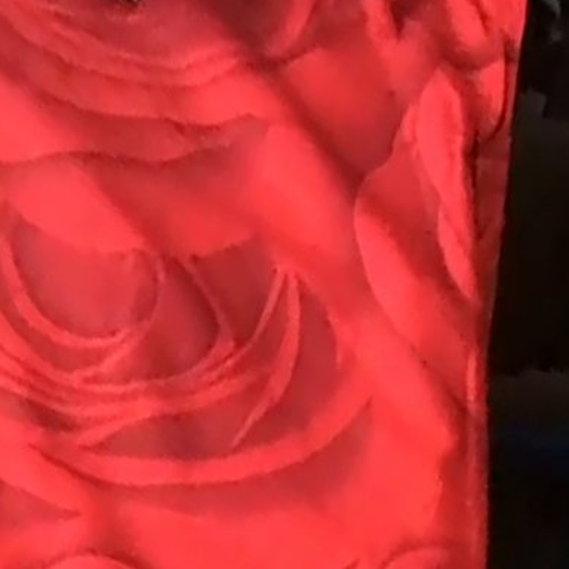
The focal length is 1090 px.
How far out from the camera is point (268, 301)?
0.384 metres

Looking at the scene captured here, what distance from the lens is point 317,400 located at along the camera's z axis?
0.361 meters

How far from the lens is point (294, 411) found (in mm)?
358

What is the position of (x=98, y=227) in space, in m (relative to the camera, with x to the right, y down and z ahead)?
(-0.069, -0.021, 0.403)

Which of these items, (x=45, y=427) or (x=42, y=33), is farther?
(x=42, y=33)

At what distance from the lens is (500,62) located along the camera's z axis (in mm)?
477

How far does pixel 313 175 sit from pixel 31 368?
13.2 centimetres

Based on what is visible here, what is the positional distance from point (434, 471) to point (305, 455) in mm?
40

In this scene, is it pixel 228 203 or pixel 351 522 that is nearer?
pixel 351 522

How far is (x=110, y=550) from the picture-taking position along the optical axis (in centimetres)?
31.9

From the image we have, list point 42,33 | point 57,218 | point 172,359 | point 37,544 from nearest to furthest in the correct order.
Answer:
1. point 37,544
2. point 172,359
3. point 57,218
4. point 42,33

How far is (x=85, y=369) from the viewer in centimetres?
36.3

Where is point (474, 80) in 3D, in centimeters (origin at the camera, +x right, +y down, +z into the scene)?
(7.9, -8.5, 47.3)

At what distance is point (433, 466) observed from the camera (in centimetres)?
34.3

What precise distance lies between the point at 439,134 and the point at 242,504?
18.8 cm

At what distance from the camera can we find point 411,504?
333 millimetres

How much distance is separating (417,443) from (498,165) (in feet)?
0.473

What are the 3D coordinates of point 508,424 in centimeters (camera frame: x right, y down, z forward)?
(13.1, 8.2, 64.8)

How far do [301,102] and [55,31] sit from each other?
12.2cm

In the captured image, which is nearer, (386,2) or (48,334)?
(48,334)

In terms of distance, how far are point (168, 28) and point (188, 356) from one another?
18.8 cm

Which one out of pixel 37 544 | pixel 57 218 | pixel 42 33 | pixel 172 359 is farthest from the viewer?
pixel 42 33

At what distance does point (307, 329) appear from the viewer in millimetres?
379
